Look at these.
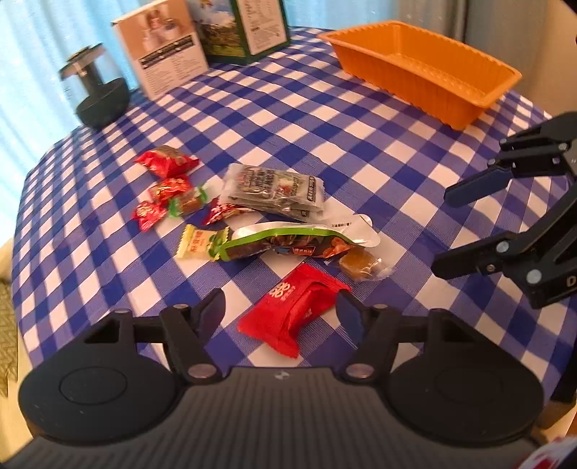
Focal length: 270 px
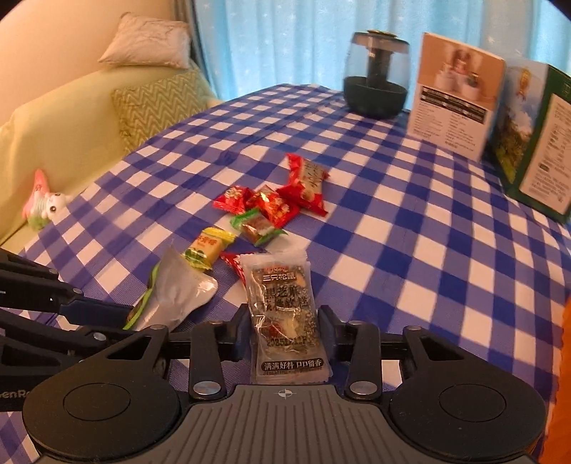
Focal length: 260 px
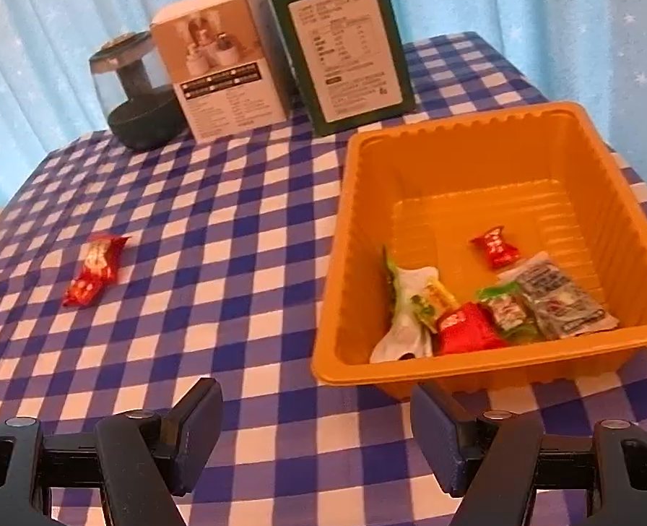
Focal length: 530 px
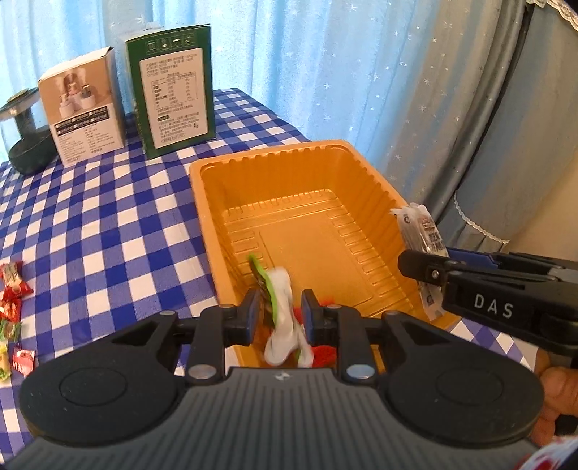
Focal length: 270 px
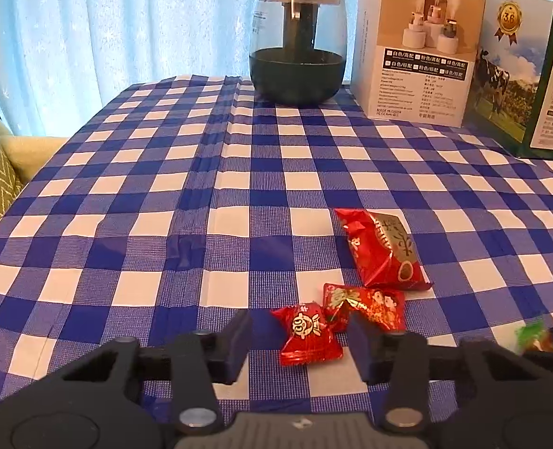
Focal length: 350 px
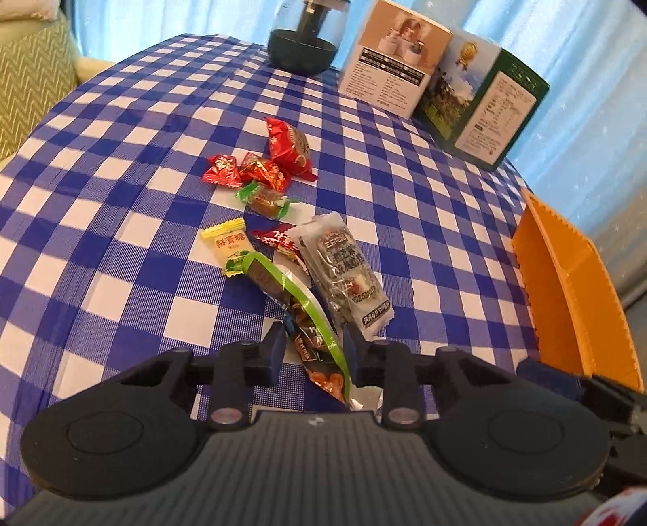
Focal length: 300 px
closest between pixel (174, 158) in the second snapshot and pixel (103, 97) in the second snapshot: pixel (174, 158) in the second snapshot
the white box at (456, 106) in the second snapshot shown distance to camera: 11.9 inches
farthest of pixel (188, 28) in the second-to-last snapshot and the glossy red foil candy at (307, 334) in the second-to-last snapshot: pixel (188, 28) in the second-to-last snapshot
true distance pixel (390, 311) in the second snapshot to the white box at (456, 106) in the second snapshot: 13.5 inches
